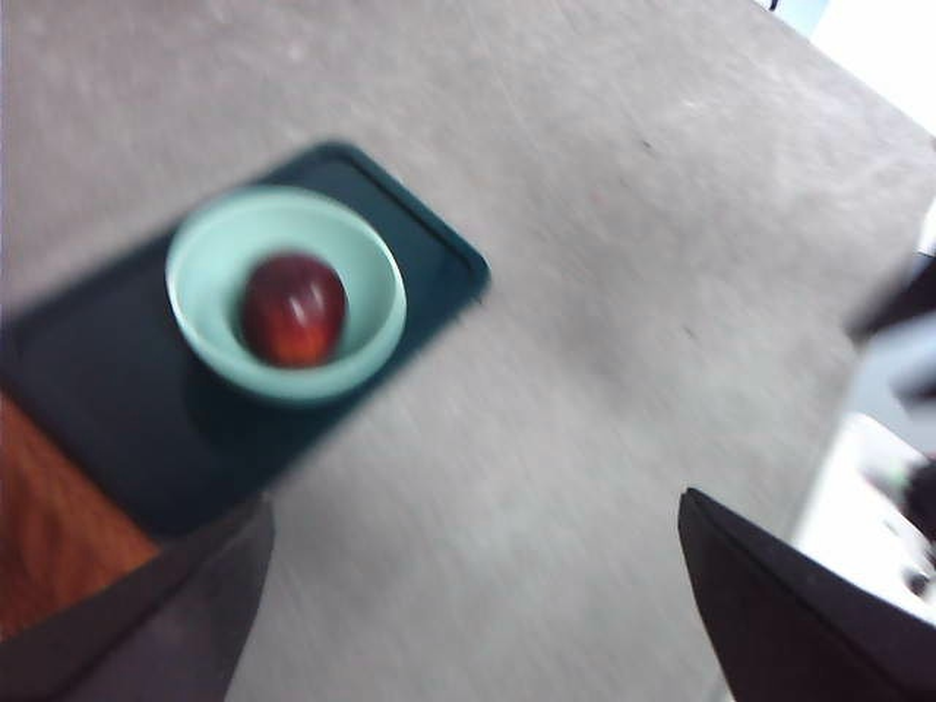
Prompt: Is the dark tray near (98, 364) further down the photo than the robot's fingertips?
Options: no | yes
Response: no

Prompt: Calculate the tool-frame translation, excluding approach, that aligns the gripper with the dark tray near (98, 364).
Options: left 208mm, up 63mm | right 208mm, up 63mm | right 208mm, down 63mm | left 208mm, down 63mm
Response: left 208mm, down 63mm

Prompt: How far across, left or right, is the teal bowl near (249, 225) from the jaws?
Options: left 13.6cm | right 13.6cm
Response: left 13.6cm

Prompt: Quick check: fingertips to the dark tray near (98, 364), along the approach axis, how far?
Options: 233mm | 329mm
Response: 233mm

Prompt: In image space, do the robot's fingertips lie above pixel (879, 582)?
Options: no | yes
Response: yes

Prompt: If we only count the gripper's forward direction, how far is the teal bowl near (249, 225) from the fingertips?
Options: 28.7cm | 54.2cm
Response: 28.7cm

